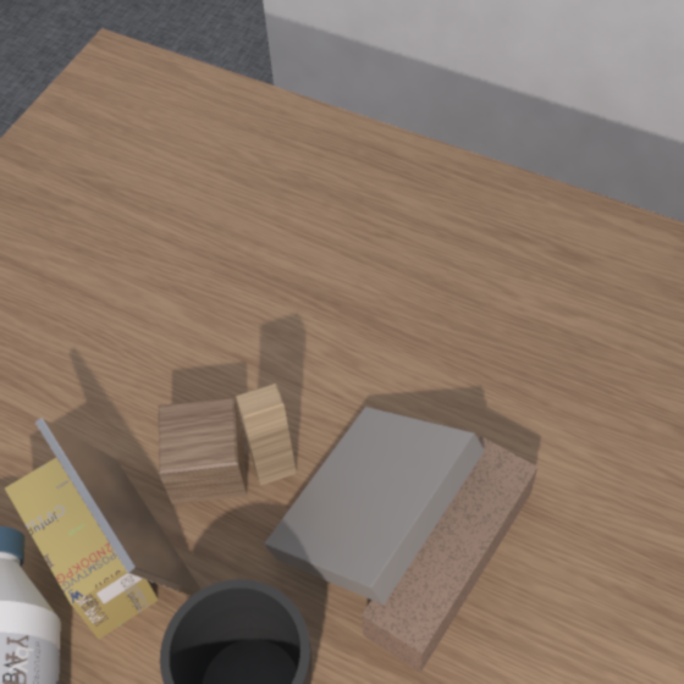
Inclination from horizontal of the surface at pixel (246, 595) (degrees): 89
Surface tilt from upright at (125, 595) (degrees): 0
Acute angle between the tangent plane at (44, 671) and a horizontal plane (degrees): 71
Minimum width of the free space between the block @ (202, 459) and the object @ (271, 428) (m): 0.005
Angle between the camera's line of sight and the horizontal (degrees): 57
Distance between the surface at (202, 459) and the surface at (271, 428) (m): 0.043
